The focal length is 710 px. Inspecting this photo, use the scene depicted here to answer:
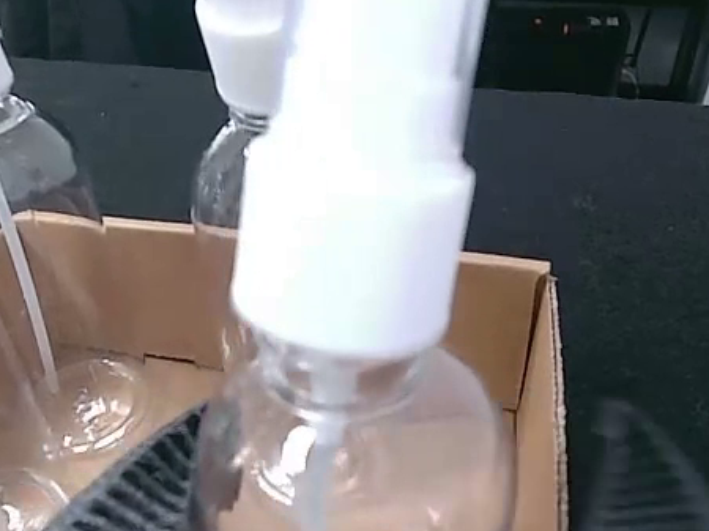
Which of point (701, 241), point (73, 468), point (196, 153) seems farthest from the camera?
point (196, 153)

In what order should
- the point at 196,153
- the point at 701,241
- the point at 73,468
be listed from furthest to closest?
1. the point at 196,153
2. the point at 701,241
3. the point at 73,468

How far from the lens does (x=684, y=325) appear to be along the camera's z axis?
23.1cm

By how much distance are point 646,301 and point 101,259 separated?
0.576 ft

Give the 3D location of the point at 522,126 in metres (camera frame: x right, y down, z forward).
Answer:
(0.076, -0.063, 0.331)

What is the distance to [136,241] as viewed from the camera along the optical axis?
0.21 m

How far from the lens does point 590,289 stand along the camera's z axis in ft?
0.81

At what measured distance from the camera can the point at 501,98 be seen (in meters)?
0.35

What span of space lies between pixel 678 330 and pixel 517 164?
4.11 inches

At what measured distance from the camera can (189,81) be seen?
398mm

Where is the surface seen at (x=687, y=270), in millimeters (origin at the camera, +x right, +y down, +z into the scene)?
(114, 2, 251)

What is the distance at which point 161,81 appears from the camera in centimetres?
39.9

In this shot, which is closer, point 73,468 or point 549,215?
point 73,468

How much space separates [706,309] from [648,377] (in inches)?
1.51

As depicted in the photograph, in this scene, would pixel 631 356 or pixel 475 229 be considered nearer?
pixel 631 356

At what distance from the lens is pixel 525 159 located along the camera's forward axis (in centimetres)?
31.0

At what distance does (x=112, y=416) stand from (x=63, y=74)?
26.6 centimetres

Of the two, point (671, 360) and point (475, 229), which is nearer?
point (671, 360)

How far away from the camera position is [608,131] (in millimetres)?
323

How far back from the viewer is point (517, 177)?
30.0 centimetres

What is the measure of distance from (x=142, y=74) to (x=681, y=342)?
314 mm

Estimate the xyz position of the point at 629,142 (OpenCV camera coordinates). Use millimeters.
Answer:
(118, -53, 316)
